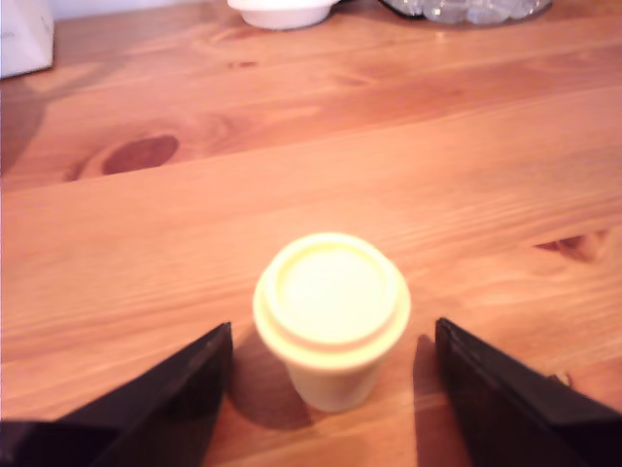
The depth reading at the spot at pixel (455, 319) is 0.142 metres.
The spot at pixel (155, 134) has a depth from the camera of 0.235 metres.
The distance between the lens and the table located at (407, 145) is 0.214 metres.
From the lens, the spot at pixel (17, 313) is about 0.155 metres away.
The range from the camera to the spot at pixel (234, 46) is 0.315 metres.
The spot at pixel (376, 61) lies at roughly 0.282 metres from the camera.
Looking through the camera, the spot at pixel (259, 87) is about 0.268 metres away.
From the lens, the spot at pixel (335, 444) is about 0.117 metres away.
